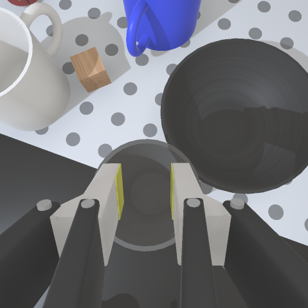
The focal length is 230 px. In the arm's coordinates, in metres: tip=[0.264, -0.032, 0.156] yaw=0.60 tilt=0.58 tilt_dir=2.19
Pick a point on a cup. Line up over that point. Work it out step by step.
Cup: pixel (146, 193)
Spot straight below the gripper: (154, 188)
Gap right in the picture ≈ -0.009 m
Gap up in the picture ≈ -0.005 m
Picture right, in the arm's axes = (cos(yaw), sin(yaw)) = (cos(0.60), sin(0.60)) = (0.825, 0.565)
Picture up, in the arm's axes = (-sin(yaw), cos(yaw)) = (-0.565, 0.825)
Move = gap right × picture right + gap up × picture up = -0.009 × (0.825, 0.565) + (-0.005) × (-0.565, 0.825) = (-0.005, -0.009) m
Goal = tip + move = (0.264, -0.032) + (-0.005, -0.009) = (0.259, -0.041) m
Distance to move = √((-0.005)² + (-0.009)²) = 0.010 m
Lined up already (within 0.02 m)? 0.010 < 0.02, so yes
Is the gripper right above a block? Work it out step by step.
Block: pixel (90, 69)
Spot straight below the gripper: (154, 188)
Gap right in the picture ≈ -0.066 m
Gap up in the picture ≈ 0.124 m
Picture right, in the arm's axes = (cos(yaw), sin(yaw)) = (cos(0.60), sin(0.60)) = (0.825, 0.565)
Picture up, in the arm's axes = (-sin(yaw), cos(yaw)) = (-0.565, 0.825)
Move = gap right × picture right + gap up × picture up = -0.066 × (0.825, 0.565) + 0.124 × (-0.565, 0.825) = (-0.125, 0.065) m
Goal = tip + move = (0.264, -0.032) + (-0.125, 0.065) = (0.139, 0.033) m
Distance to move = √((-0.125)² + 0.065²) = 0.141 m
Lined up (within 0.02 m)? 0.141 ≥ 0.02, so no
